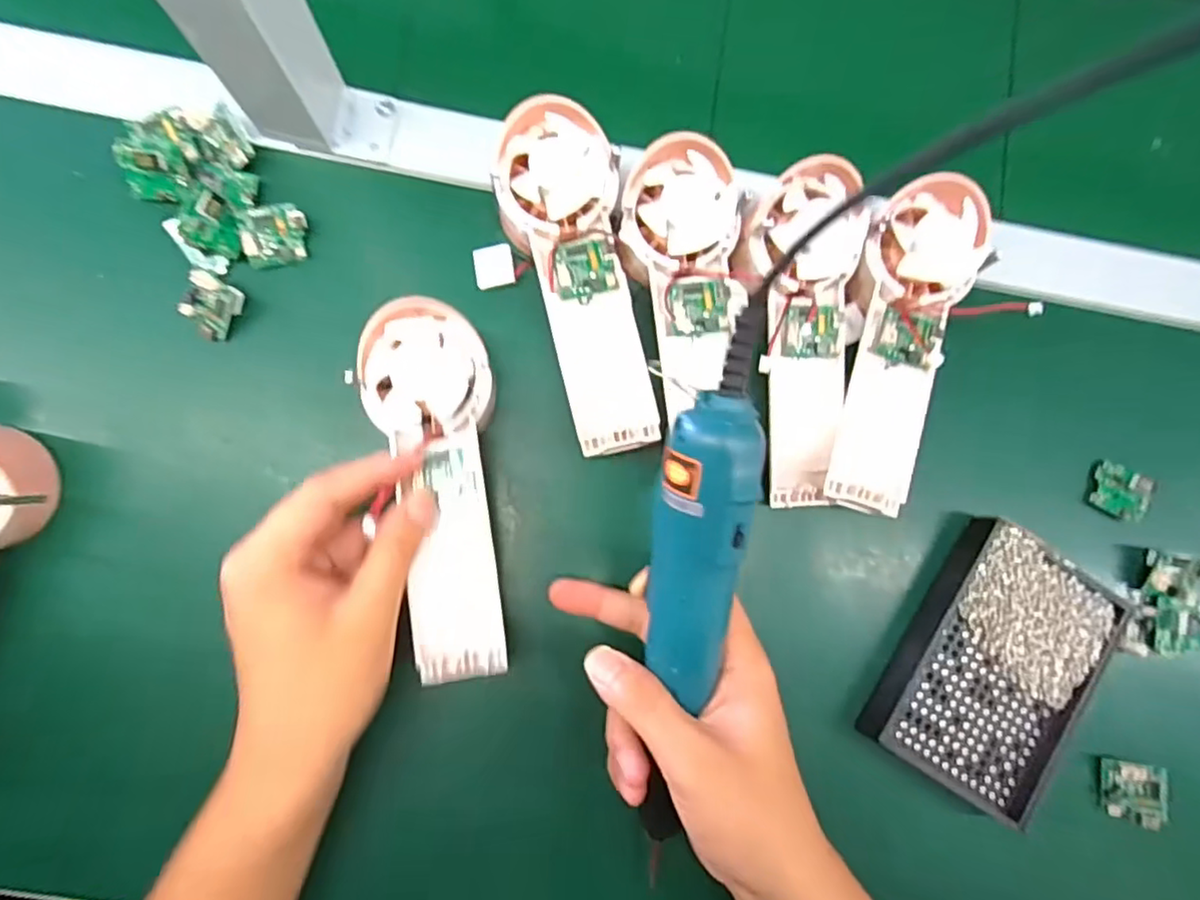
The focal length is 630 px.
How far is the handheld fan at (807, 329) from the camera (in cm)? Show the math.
Edge pixels: (807, 156), (807, 508)
Actual size: about 18.7 cm
Size in pixels = 508 - 156 = 352 px
Distance from the camera = focal length * actual size / size in pixels = 630 * 18.7 / 352 = 33.5 cm
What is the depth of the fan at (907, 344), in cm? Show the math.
Edge pixels: (954, 173), (840, 506)
Actual size: about 18.4 cm
Size in pixels = sqrt((954 - 840)^2 + (506 - 173)^2) = 352 px
Distance from the camera = focal length * actual size / size in pixels = 630 * 18.4 / 352 = 32.9 cm
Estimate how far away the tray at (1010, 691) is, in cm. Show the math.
Edge pixels: (1056, 550), (932, 780)
Actual size: about 14.2 cm
Size in pixels = sqrt((1056 - 932)^2 + (780 - 550)^2) = 261 px
Distance from the camera = focal length * actual size / size in pixels = 630 * 14.2 / 261 = 34.3 cm
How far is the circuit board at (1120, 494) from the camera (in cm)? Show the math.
Edge pixels: (1088, 479), (1150, 504)
Actual size: about 3.8 cm
Size in pixels = sqrt((1150 - 1088)^2 + (504 - 479)^2) = 67 px
Distance from the camera = focal length * actual size / size in pixels = 630 * 3.8 / 67 = 35.7 cm
